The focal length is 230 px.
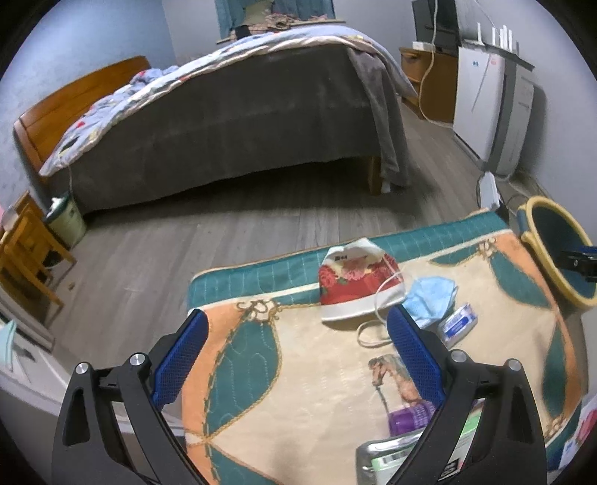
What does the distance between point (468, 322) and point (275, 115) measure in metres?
0.62

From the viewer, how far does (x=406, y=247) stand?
0.27 meters

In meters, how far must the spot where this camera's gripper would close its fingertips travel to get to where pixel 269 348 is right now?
0.12

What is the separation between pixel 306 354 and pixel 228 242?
0.52m

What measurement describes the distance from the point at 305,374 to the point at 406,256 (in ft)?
0.60

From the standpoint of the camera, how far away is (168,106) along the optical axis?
0.56 meters

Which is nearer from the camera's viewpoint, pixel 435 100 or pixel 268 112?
pixel 268 112

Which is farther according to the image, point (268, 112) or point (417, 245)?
point (268, 112)

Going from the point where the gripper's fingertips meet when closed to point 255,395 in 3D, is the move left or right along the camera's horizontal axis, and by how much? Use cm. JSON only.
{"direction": "left", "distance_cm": 4.4}

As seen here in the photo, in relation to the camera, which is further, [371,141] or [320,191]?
[320,191]

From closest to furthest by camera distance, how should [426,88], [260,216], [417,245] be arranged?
[417,245]
[260,216]
[426,88]

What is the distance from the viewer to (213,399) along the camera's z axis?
7.53 inches

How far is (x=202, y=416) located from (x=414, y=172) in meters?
0.95

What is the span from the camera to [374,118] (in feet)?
1.58

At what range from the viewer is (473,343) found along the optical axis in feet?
0.61

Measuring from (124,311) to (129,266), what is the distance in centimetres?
19.1

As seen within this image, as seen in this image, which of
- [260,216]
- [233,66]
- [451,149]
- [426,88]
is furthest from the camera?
[426,88]

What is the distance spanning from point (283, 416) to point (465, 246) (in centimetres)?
30.5

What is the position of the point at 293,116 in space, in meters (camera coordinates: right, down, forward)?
(-0.015, -0.351, 0.551)

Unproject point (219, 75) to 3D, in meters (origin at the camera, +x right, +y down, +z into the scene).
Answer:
(-0.228, -0.490, 0.493)

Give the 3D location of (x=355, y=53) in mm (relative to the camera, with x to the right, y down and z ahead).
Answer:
(144, -499, 423)

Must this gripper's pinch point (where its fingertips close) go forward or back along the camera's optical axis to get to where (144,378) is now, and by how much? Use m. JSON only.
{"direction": "back", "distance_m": 0.075}

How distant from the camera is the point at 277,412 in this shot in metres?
0.18

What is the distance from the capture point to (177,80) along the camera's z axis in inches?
19.78

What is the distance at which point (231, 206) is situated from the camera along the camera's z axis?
0.78 metres

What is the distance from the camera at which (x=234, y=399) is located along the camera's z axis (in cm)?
19.1

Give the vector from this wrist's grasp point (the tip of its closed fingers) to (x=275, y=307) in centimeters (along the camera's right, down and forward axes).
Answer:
(-2.6, 3.3, 12.1)
